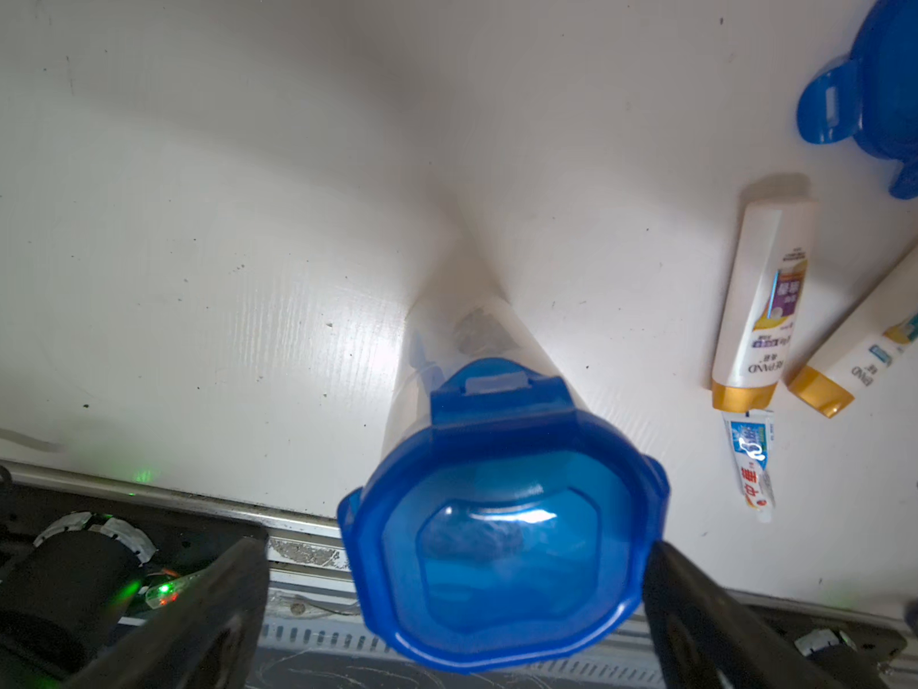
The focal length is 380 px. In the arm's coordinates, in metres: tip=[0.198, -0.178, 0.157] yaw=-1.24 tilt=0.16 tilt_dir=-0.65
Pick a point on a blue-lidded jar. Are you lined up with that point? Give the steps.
Blue-lidded jar: pixel (500, 525)
Going straight down, the gripper lands at: (455, 561)
Gap right in the picture ≈ 0.011 m
Gap up in the picture ≈ 0.012 m
Picture right, in the arm's axes = (cos(yaw), sin(yaw)) = (cos(-1.24), sin(-1.24)) = (0.325, -0.946)
Picture up, in the arm's axes = (-sin(yaw), cos(yaw)) = (0.946, 0.325)
Move = gap right × picture right + gap up × picture up = 0.011 × (0.325, -0.946) + 0.012 × (0.946, 0.325) = (0.015, -0.007) m
Goal = tip + move = (0.198, -0.178) + (0.015, -0.007) = (0.213, -0.185) m
Length of the move = √(0.015² + (-0.007)²) = 0.017 m
Lined up (within 0.02 m)? 0.017 < 0.02, so yes
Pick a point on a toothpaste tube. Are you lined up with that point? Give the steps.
Toothpaste tube: pixel (749, 426)
Going straight down, the gripper lands at: (455, 561)
Gap right in the picture ≈ 0.218 m
Gap up in the picture ≈ -0.063 m (measured parallel to the ground, though from here the point appears above the landing spot)
Picture right, in the arm's axes = (cos(yaw), sin(yaw)) = (cos(-1.24), sin(-1.24)) = (0.325, -0.946)
Picture up, in the arm's axes = (-sin(yaw), cos(yaw)) = (0.946, 0.325)
Move = gap right × picture right + gap up × picture up = 0.218 × (0.325, -0.946) + (-0.063) × (0.946, 0.325) = (0.011, -0.227) m
Goal = tip + move = (0.198, -0.178) + (0.011, -0.227) = (0.209, -0.405) m
Length of the move = √(0.011² + (-0.227)²) = 0.227 m
Lined up (within 0.02 m)? 0.227 ≥ 0.02, so no
